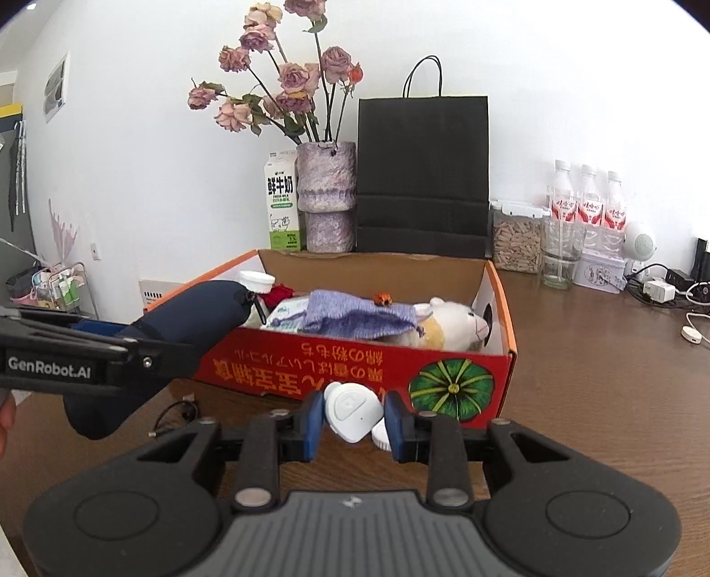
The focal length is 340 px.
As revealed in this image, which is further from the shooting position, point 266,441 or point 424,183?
point 424,183

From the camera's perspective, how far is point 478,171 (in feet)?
1.785

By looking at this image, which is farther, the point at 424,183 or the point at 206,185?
the point at 206,185

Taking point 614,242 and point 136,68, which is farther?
point 136,68

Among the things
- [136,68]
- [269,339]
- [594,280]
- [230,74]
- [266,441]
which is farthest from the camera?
[136,68]

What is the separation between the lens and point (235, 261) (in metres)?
0.437

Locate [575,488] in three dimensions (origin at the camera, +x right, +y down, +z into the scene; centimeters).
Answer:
(4.5, 3.8, 4.7)

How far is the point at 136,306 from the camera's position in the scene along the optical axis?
4.126ft

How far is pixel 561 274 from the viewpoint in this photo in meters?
0.509

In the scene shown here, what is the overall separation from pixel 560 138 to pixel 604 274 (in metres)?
0.294

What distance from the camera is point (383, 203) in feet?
2.087

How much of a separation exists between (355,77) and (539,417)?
0.534 m

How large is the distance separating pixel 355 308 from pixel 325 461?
112mm

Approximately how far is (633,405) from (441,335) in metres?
0.210

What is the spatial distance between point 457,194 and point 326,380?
1.513ft

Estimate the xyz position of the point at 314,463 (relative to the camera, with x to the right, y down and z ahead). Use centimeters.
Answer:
(-2.8, 11.9, 20.7)

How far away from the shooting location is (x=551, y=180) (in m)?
0.593

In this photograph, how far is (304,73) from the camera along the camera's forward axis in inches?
19.85

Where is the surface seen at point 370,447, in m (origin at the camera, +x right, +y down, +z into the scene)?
(0.011, 0.112, 0.219)

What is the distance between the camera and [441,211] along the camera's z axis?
1.965 ft

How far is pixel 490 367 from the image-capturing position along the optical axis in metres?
0.201

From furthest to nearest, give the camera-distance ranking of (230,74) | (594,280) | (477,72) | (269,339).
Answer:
(230,74) > (477,72) > (594,280) > (269,339)

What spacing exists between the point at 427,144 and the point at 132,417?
0.606 m
